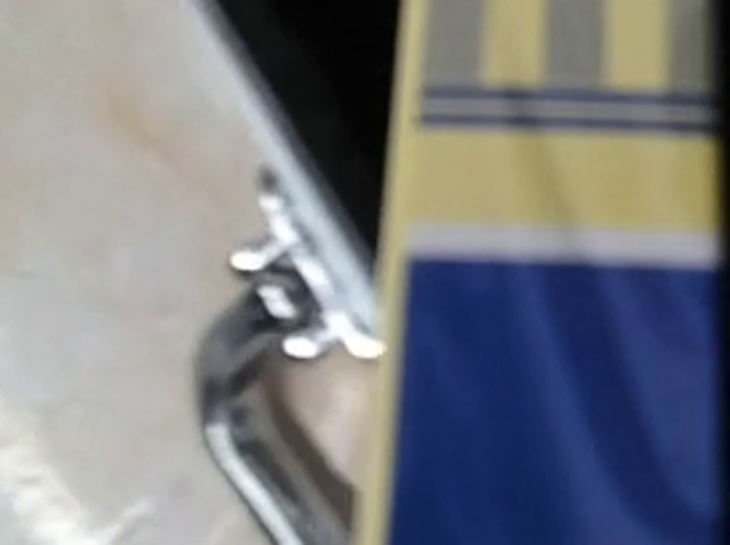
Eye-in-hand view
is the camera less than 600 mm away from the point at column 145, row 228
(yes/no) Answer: yes
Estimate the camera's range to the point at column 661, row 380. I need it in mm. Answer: Somewhere near 67 mm.
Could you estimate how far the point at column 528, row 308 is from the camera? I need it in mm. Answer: Around 70 mm.
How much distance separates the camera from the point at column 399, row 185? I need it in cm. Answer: It's roughly 7.4 cm from the lens.
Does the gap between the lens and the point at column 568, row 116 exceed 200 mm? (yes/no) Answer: no
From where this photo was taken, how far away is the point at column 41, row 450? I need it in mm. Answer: 234 mm or so.
